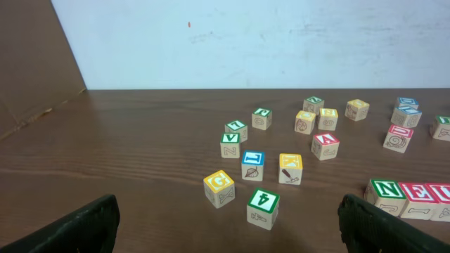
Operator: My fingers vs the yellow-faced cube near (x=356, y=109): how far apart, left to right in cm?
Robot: right by 24.9 centimeters
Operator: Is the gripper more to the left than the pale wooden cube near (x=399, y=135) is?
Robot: yes
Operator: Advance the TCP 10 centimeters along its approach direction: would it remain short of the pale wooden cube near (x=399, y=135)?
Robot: yes
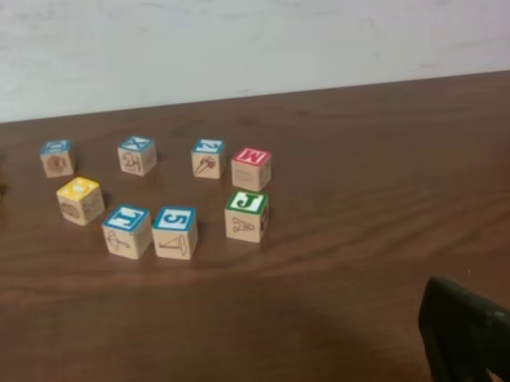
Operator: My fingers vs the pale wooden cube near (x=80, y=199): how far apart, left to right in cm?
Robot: left by 10.7 centimeters
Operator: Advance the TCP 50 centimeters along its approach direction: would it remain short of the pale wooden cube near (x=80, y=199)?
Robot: no
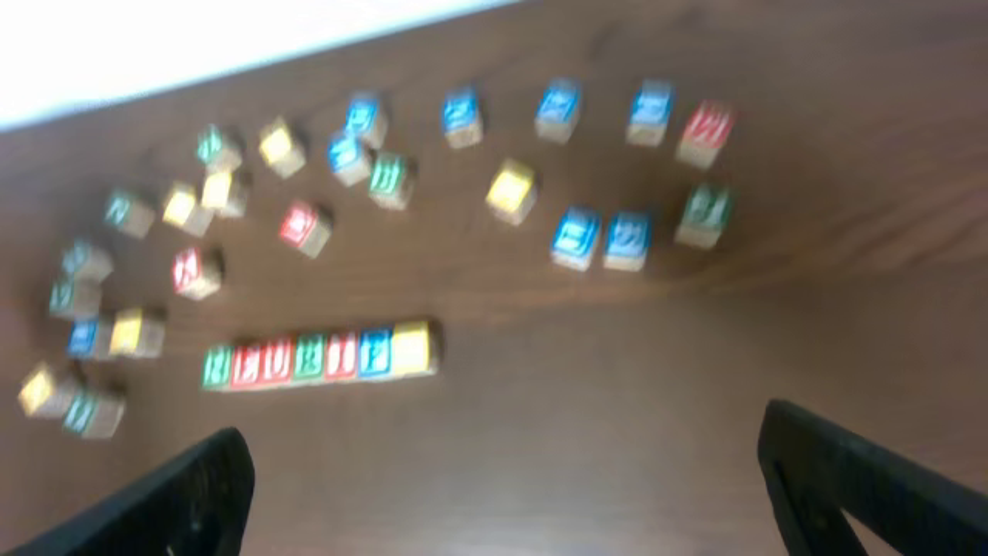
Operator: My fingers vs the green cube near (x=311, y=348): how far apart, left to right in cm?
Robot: left by 15.4 centimeters
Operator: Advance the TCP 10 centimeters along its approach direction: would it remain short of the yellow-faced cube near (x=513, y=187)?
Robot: yes
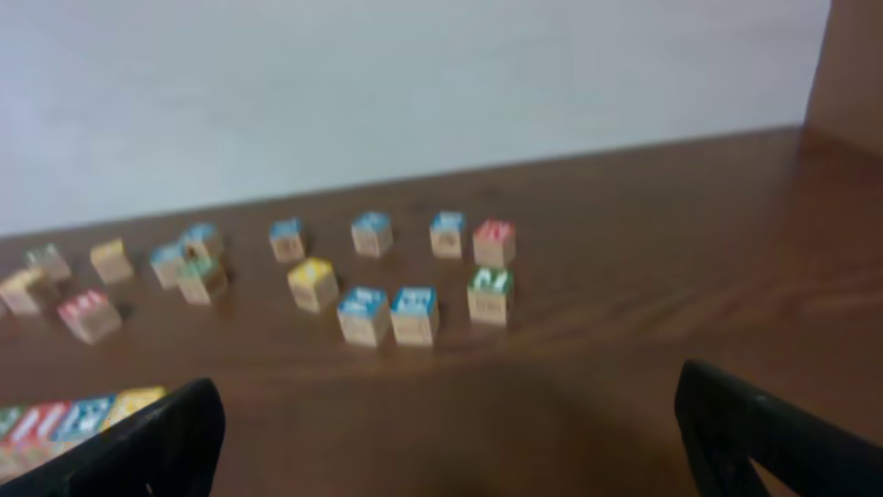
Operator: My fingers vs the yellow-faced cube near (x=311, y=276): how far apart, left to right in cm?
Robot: left by 10.9 centimeters
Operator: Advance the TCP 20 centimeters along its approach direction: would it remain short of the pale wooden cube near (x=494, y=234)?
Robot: yes
